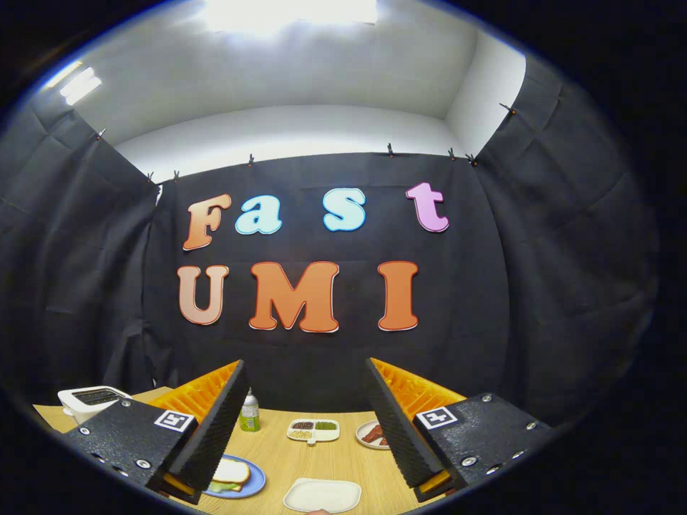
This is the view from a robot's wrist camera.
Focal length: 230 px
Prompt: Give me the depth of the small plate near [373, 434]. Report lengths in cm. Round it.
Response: around 49 centimeters

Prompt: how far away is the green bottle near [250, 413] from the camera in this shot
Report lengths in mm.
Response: around 502 millimeters

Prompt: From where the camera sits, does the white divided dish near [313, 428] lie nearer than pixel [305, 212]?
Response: yes

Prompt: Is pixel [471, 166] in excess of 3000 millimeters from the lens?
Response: no

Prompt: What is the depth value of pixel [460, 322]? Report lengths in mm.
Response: around 877 millimeters

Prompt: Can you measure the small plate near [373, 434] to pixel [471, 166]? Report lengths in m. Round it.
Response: around 1.52 meters

